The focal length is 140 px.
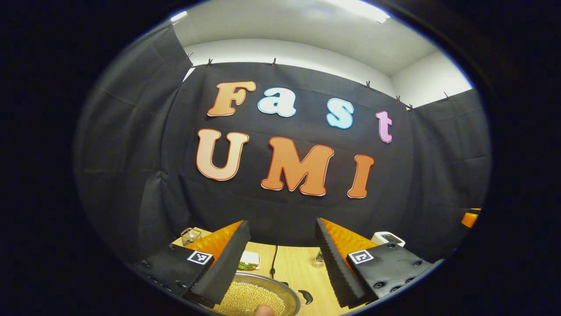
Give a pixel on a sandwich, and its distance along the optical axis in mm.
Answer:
(250,260), 404 mm

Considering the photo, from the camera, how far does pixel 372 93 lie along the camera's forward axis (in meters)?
0.847

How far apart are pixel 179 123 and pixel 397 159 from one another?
5.120ft

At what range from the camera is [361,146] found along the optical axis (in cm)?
76.3

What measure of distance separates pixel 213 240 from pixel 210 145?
0.745m

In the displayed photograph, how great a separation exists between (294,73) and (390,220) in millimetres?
1456

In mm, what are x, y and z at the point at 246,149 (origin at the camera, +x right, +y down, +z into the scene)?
(-178, -58, 728)

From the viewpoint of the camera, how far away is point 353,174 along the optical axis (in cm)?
73.7

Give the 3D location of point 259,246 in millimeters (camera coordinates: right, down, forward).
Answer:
(-102, 497, 571)

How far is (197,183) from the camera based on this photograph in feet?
2.274

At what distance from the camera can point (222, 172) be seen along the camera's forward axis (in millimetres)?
707

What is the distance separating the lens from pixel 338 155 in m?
0.744

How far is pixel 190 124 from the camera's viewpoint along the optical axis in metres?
0.756

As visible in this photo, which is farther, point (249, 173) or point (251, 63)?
point (251, 63)

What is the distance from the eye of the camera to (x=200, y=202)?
0.682 meters

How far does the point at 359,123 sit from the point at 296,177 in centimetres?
57.6

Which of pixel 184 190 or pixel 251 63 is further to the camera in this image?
pixel 251 63

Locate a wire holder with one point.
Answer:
[189,236]

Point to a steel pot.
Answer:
(256, 297)

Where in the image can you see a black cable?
[274,263]

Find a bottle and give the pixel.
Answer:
[319, 260]

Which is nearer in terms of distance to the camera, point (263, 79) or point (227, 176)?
point (227, 176)
